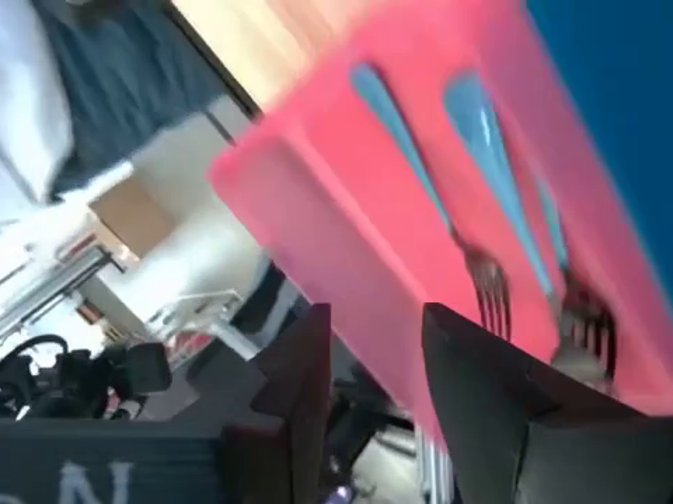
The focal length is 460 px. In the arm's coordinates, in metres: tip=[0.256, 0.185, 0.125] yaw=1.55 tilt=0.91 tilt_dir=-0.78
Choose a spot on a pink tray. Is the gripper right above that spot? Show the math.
Pink tray: pixel (316, 184)
Where the gripper would land: (602, 96)
Offset right in the image ≈ -0.129 m
Offset up in the image ≈ -0.124 m
Image right, in the arm's axes = (cos(yaw), sin(yaw)) = (cos(1.55), sin(1.55)) = (0.021, 1.000)
Image up, in the arm's axes = (-sin(yaw), cos(yaw)) = (-1.000, 0.021)
Move = offset right * image right + offset up * image up = -0.129 * (0.021, 1.000) + (-0.124) * (-1.000, 0.021) = (0.121, -0.132) m
New position = tip + move = (0.256, 0.185) + (0.121, -0.132) = (0.377, 0.053) m
Length of the move = sqrt(0.121^2 + (-0.132)^2) = 0.179 m
Lined up (within 0.02 m)? 0.179 >= 0.02, so no
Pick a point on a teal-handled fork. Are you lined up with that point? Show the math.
Teal-handled fork: pixel (488, 275)
Where the gripper would land: (602, 96)
Offset right in the image ≈ -0.007 m
Offset up in the image ≈ -0.125 m
Image right, in the arm's axes = (cos(yaw), sin(yaw)) = (cos(1.55), sin(1.55)) = (0.021, 1.000)
Image up, in the arm's axes = (-sin(yaw), cos(yaw)) = (-1.000, 0.021)
Move = offset right * image right + offset up * image up = -0.007 * (0.021, 1.000) + (-0.125) * (-1.000, 0.021) = (0.125, -0.010) m
New position = tip + move = (0.256, 0.185) + (0.125, -0.010) = (0.381, 0.175) m
Length of the move = sqrt(0.125^2 + (-0.010)^2) = 0.125 m
Lined up (within 0.02 m)? 0.125 >= 0.02, so no
